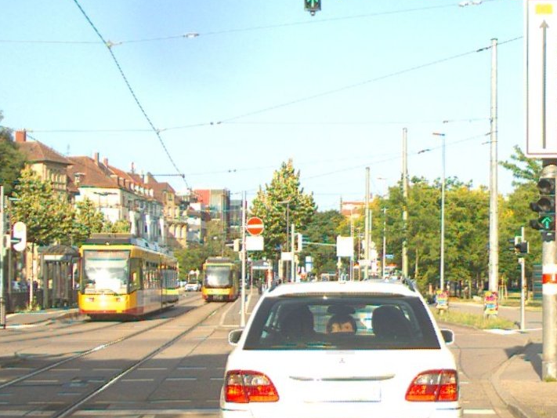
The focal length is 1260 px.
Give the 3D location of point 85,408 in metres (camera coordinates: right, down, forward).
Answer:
(-2.33, 2.32, 15.59)

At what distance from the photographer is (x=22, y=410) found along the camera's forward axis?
15.4 metres

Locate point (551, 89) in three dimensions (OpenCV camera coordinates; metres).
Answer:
(4.25, -1.78, 19.55)

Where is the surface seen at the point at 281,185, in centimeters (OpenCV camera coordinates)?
(17, -98, 5714)

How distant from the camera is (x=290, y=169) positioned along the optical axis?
189 feet

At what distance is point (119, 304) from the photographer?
51.3m

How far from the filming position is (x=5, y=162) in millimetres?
78751

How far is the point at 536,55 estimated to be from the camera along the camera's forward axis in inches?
773

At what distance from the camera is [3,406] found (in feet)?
52.2

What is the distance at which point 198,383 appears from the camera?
62.1ft

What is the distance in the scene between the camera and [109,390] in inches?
712

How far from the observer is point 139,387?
60.4ft
